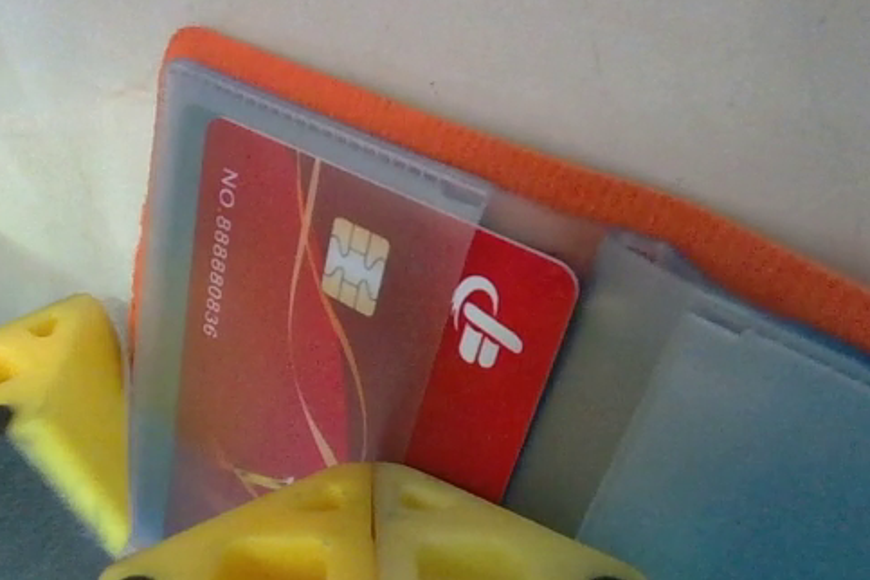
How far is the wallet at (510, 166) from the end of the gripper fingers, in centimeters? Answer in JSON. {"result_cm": 4.7}
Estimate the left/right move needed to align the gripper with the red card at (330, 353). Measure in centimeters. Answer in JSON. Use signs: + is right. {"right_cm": -0.6}
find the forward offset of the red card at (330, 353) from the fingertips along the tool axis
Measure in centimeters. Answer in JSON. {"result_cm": 1.3}
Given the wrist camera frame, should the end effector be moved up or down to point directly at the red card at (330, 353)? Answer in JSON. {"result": "up"}
